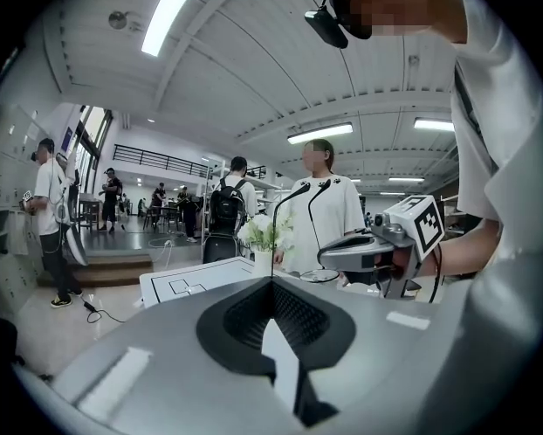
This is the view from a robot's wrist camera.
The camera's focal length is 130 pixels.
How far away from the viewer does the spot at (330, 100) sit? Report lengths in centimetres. Roughly 151.2 cm from the viewpoint.
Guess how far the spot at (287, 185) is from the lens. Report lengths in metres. It's roughly 4.574 m from the lens.
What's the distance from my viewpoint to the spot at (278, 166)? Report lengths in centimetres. Maybe 426.7 cm.
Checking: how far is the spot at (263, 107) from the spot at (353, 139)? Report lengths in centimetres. Roughly 211.8 cm in a straight line.
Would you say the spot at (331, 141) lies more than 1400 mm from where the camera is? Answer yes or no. yes
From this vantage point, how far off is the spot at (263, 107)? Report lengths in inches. Estimated at 72.7 in.
